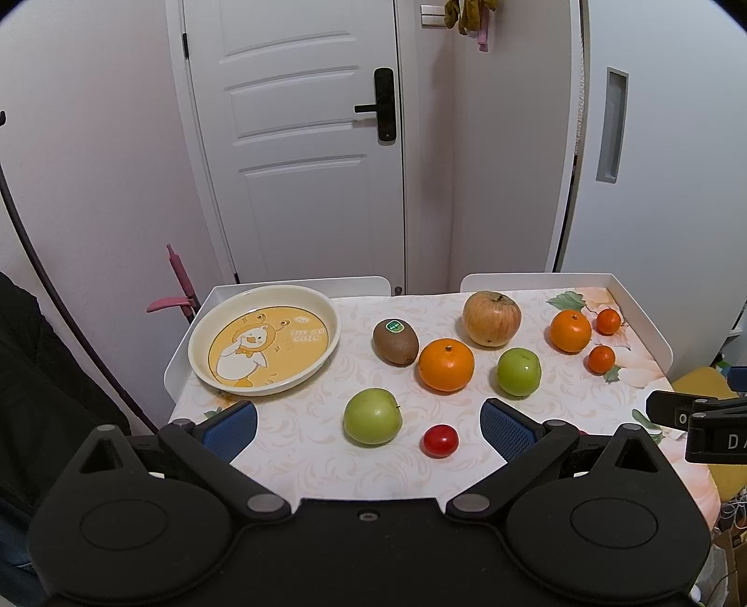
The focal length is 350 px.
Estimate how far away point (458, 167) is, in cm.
113.4
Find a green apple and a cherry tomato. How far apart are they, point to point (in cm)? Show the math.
Green apple: pixel (372, 416), depth ≈ 30.9 cm
Cherry tomato: pixel (440, 439), depth ≈ 30.5 cm
Difference in the image plane ≈ 6.6 cm
Depth difference = 30.9 − 30.5 = 0.4 cm
Straight-line distance = √(difference in the image plane² + depth difference²) = √(6.6² + 0.4²) = 6.6 cm
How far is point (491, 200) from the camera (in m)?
0.82
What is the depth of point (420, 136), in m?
1.12
